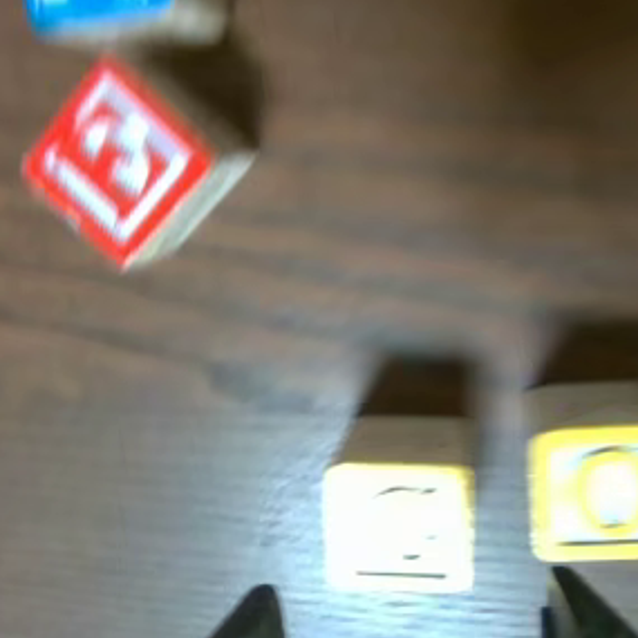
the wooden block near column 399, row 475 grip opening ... 1.2 inches
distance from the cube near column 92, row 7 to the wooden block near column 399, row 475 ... 4.3 inches
